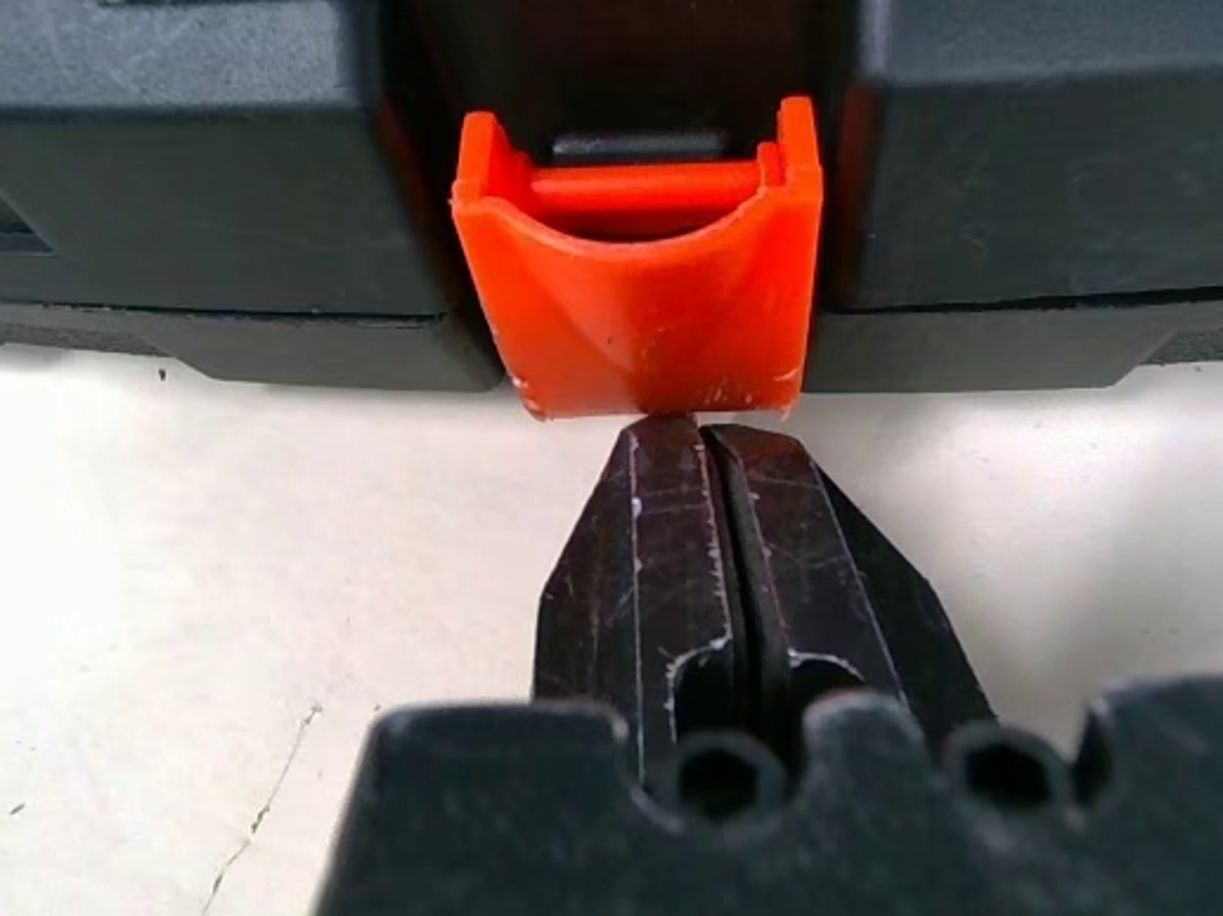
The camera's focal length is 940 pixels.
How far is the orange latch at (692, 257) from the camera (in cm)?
7.4
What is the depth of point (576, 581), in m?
0.07
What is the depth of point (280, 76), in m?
0.07
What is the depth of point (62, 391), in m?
0.13
